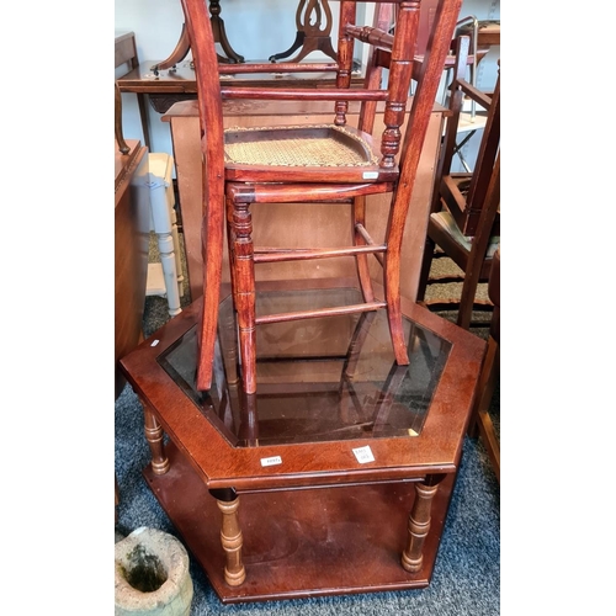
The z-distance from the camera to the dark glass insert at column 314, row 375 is 183.9 cm.
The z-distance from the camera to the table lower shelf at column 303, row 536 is 186.0 cm.
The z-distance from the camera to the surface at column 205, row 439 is 162.8 cm.
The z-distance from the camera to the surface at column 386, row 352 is 190.4 cm.
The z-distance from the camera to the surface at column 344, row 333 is 198.8 cm.
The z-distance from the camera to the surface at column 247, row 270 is 162.7 cm.
